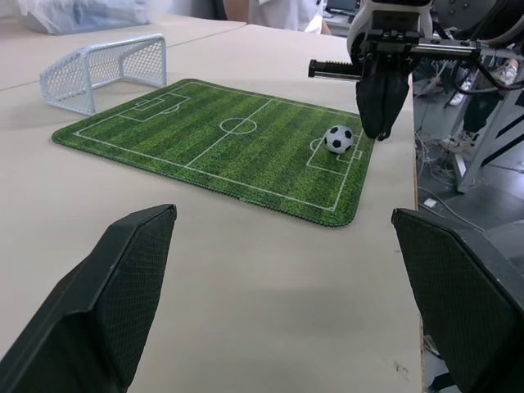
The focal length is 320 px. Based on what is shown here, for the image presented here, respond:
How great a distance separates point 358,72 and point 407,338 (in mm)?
215

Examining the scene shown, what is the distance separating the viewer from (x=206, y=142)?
10.12 inches

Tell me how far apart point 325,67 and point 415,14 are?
76 mm

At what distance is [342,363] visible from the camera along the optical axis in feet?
0.386

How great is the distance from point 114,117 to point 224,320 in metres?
0.232

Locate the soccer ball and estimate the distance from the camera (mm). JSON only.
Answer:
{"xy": [338, 140], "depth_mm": 243}

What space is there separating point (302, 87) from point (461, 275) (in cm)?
37.0

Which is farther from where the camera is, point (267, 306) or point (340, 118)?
point (340, 118)

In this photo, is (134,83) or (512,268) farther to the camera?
(134,83)

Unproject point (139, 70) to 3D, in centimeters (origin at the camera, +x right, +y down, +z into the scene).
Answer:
(-14.2, -15.0, 37.7)

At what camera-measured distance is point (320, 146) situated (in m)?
0.266

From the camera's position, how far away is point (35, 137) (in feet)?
0.831

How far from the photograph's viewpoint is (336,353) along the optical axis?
0.395 ft

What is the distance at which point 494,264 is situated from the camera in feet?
0.209

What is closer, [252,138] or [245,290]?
[245,290]

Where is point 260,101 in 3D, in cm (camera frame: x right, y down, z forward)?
(-0.1, -10.4, 34.8)

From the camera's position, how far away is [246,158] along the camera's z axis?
0.783ft

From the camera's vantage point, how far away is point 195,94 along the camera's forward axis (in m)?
0.355
